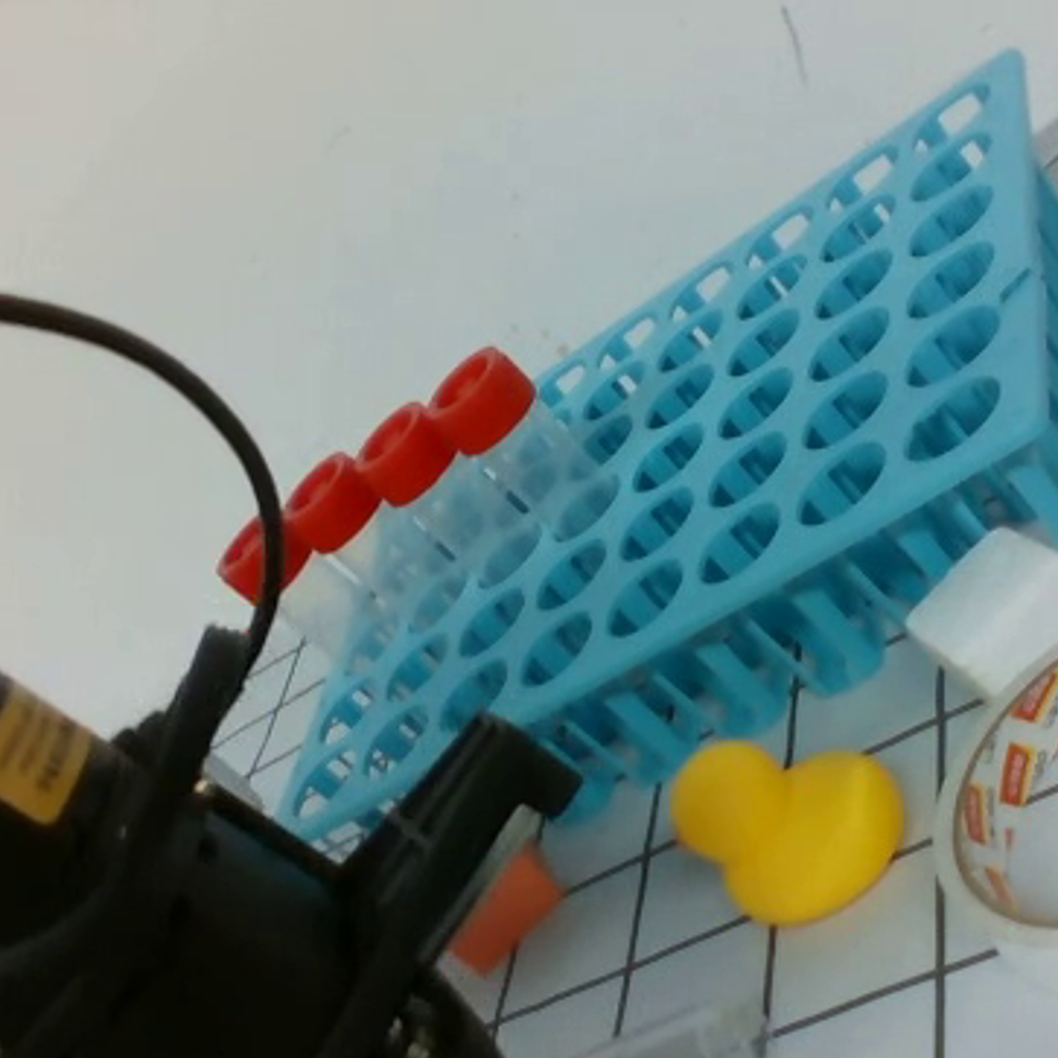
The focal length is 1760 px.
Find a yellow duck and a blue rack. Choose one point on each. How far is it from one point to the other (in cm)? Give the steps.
Yellow duck: at (794, 832), depth ≈ 40.7 cm
Blue rack: at (858, 438), depth ≈ 44.1 cm
Offset across the image ≈ 9.9 cm
Depth offset = 44.1 − 40.7 = 3.4 cm
Total distance = √(offset across the image² + depth offset²) = √(9.9² + 3.4²) = 10.5 cm
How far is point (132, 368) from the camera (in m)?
0.719
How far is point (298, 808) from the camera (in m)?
0.538
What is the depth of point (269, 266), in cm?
67.5
